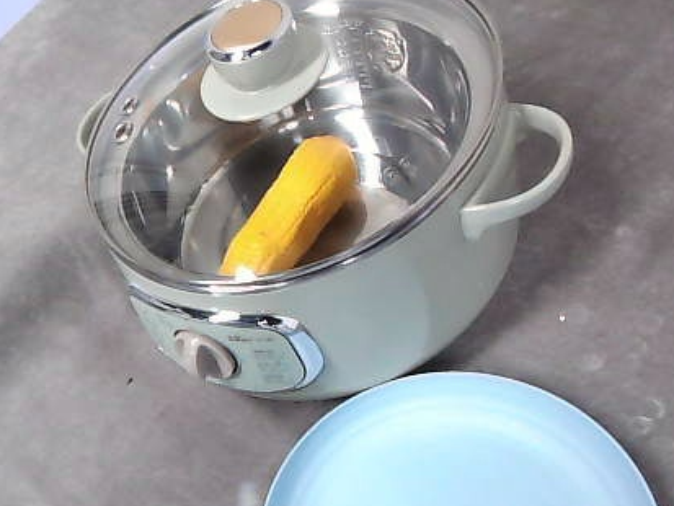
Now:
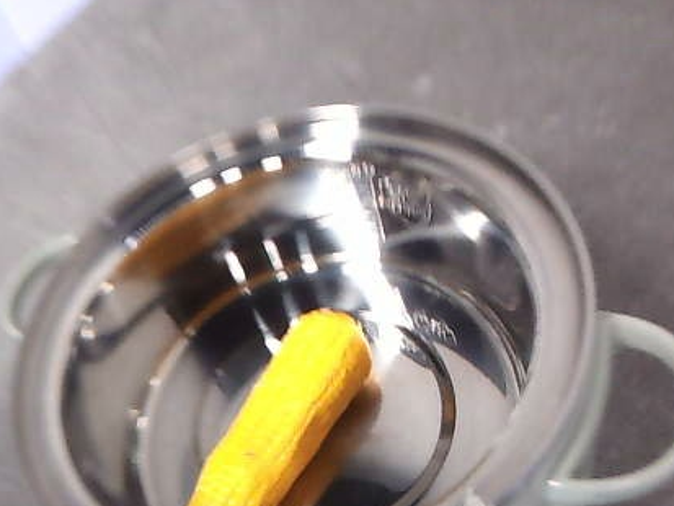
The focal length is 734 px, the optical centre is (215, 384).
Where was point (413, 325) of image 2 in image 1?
[390, 154]
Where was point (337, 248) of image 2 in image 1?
[333, 102]
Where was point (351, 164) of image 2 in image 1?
[341, 19]
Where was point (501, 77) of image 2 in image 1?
out of view
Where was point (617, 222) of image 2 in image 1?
[559, 82]
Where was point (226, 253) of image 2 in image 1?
hidden
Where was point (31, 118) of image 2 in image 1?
[81, 25]
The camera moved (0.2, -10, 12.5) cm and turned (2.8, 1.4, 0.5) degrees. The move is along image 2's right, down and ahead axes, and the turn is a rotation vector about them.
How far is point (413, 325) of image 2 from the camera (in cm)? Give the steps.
Same point in image 1: (390, 154)
Lens distortion: small
Without the rotation = (390, 154) rotated by (-2.8, -1.4, -0.5) degrees = (367, 193)
Parallax in y = 193 − 325 = -132 px
Pixels from centre = 193 − 384 = -191 px
Depth = (focal length × move down − pixels from centre × move ahead) ÷ parallax = (734 × (-10) − (-191) × 12.5) ÷ (-132) = (-7340 − (-2387.5)) ÷ (-132) = -4952.5 ÷ (-132) = 37.5 cm
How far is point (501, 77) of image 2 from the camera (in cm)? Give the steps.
Same point in image 1: out of view, so can't triangulate
Depth by eye ≈ 51.1 cm
